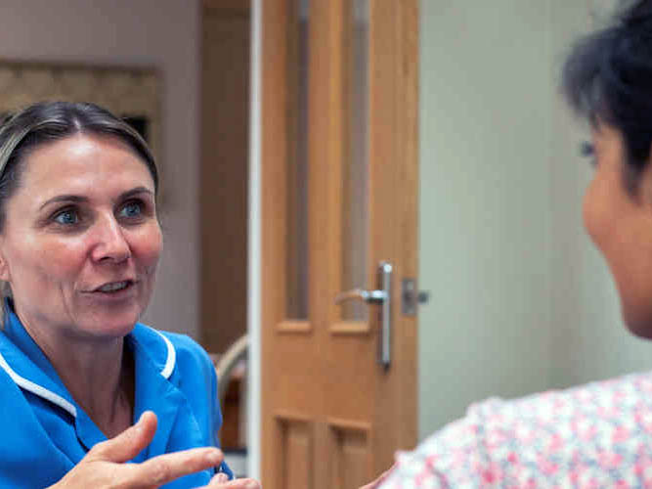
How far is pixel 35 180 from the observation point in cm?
134

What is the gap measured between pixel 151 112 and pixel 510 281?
2639 millimetres

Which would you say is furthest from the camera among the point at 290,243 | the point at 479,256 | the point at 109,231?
the point at 479,256

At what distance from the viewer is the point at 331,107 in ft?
9.41

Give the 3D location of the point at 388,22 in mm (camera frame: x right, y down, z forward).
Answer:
(138, -492, 2515)

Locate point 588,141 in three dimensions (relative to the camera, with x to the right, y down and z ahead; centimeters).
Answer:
(16, -6, 69)

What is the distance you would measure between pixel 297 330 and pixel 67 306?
5.69 ft

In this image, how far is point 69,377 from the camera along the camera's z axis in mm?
1373

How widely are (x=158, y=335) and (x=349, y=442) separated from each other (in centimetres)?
134

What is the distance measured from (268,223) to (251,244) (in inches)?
9.2

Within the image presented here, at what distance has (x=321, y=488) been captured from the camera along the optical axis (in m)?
2.92

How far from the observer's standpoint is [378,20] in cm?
253

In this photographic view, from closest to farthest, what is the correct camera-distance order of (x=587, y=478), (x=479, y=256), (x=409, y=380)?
(x=587, y=478) < (x=409, y=380) < (x=479, y=256)

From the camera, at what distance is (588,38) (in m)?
0.68

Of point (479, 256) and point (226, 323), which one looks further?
point (226, 323)

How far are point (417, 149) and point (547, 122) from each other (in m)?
1.45

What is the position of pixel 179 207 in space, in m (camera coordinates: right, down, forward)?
(-0.76, -0.19, 5.91)

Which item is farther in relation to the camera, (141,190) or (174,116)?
(174,116)

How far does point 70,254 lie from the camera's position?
4.31ft

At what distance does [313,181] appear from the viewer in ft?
9.82

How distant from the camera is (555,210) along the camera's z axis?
3835 mm

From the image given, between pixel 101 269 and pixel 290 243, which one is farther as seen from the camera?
pixel 290 243

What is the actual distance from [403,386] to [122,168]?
129cm
